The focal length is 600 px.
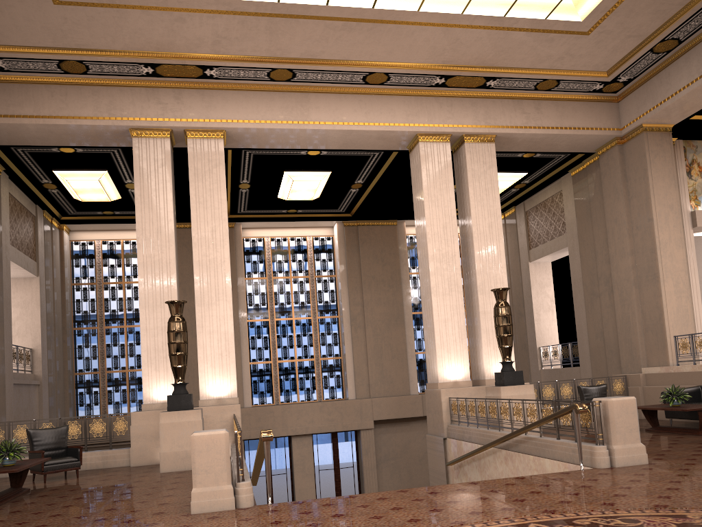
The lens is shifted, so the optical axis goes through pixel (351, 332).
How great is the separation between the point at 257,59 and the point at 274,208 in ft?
22.6

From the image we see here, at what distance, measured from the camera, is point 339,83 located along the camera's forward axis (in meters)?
12.2

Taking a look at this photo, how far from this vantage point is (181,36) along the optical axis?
10336 millimetres

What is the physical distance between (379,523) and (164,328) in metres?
7.45

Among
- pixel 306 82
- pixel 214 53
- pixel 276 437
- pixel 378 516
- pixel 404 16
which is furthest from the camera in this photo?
pixel 276 437

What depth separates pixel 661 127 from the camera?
1322 cm

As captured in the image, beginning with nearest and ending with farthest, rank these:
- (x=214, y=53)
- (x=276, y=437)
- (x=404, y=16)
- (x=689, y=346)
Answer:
(x=404, y=16) < (x=214, y=53) < (x=689, y=346) < (x=276, y=437)

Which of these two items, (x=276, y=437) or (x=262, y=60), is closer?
(x=262, y=60)

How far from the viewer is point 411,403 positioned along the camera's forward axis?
18.8m

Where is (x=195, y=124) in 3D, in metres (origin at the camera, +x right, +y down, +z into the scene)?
(-3.01, -4.03, 11.70)

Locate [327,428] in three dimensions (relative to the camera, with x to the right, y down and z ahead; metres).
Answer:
(-0.71, 2.88, 18.20)

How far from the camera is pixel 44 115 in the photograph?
11130mm

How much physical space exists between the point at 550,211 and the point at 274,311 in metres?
8.80

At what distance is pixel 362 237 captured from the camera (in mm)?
19352

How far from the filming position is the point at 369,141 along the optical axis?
511 inches

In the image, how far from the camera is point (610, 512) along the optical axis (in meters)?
5.02

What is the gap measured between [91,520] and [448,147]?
10126 mm

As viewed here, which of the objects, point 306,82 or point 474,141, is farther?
point 474,141

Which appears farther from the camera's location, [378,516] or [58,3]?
[58,3]

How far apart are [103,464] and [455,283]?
7660 millimetres

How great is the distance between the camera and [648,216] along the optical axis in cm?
1311

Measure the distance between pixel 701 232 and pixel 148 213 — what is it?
41.6ft

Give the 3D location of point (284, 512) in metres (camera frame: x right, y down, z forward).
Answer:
(-0.66, 1.76, 5.92)
